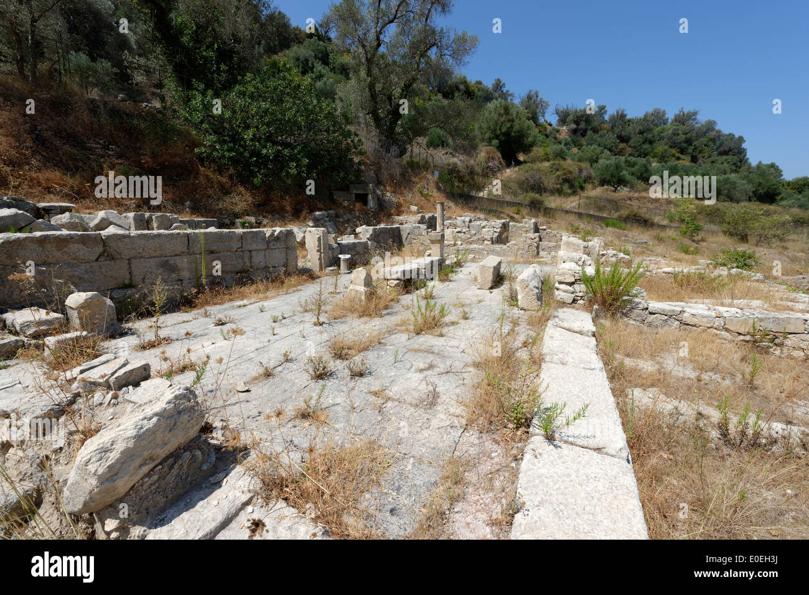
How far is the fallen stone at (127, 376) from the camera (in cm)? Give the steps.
Endpoints: (108, 380), (150, 370)
Real span ≈ 32.3 cm
Span in pixels = √((150 − 108)² + (380 − 370)²) = 43 px
Focal length ≈ 340 px
Distance = focal length × real span ÷ span in pixels = 340 × 32.3 ÷ 43 = 255.4 cm
